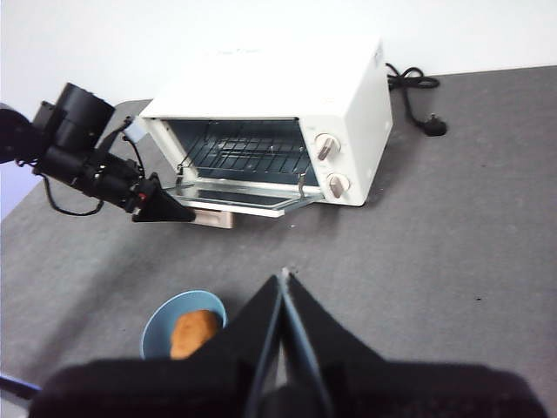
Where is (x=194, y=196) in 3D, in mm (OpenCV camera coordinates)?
(-158, -20, 683)

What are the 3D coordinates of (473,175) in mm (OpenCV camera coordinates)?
(299, -51, 626)

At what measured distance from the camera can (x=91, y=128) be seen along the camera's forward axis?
0.508m

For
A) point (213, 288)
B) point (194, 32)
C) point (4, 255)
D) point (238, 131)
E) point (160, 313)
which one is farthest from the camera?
point (194, 32)

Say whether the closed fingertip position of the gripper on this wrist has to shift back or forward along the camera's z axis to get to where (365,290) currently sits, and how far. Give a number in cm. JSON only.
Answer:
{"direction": "forward", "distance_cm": 41.0}

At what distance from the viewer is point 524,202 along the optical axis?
0.567m

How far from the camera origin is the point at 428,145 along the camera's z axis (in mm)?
701

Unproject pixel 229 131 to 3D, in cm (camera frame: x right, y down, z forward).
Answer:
(-9.7, -13.3, 68.0)

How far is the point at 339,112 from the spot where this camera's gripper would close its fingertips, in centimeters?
39.5

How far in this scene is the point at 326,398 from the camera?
0.070m

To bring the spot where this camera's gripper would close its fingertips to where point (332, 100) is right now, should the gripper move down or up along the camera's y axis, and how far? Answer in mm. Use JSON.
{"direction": "up", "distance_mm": 166}

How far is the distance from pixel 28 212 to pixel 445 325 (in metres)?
0.920

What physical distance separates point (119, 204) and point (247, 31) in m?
0.540

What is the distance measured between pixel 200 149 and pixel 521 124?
0.553 m

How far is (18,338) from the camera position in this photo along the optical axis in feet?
2.173

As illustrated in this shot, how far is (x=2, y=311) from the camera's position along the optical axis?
71.7 cm

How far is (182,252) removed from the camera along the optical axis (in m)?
0.693

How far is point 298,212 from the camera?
2.231 feet

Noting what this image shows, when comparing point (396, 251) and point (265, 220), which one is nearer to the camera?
point (396, 251)

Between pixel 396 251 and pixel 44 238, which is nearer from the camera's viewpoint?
pixel 396 251

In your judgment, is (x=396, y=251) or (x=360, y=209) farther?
(x=360, y=209)

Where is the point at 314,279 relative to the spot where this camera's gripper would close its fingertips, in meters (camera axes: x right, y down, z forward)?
(0.043, 0.080, 0.446)

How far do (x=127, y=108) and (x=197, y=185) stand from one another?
573mm

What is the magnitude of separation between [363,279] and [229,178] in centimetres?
30.2

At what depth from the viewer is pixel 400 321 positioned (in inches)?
19.67

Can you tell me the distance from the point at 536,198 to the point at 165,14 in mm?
848

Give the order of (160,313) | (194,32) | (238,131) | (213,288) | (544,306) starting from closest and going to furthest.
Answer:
(544,306)
(160,313)
(213,288)
(238,131)
(194,32)
